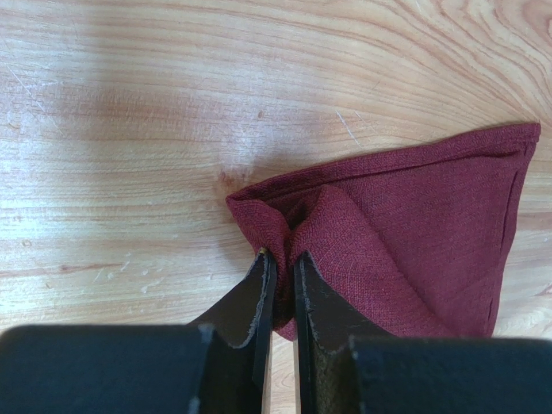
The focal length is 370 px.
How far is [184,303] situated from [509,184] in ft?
0.625

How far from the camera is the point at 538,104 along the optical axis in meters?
0.197

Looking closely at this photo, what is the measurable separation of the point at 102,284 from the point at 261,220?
0.067m

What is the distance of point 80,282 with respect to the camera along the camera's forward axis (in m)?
0.143

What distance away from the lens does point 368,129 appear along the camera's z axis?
0.534 feet

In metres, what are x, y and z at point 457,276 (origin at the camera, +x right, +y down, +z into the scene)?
(0.113, 0.043, 0.227)

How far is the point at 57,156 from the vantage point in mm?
122

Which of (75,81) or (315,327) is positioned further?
(75,81)

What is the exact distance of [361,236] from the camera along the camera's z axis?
6.67 inches

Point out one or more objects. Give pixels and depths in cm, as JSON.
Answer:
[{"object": "maroon napkin", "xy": [416, 228], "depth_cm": 19.5}]

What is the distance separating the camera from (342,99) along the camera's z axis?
0.152m

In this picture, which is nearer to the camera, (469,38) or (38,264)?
(38,264)

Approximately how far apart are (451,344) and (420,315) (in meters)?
0.193

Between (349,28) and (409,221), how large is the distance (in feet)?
0.328

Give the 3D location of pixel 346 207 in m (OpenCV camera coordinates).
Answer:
(0.031, 0.000, 0.162)

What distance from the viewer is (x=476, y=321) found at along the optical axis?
0.260 m

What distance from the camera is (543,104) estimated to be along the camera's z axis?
0.198 m

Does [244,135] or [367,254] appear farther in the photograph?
[367,254]
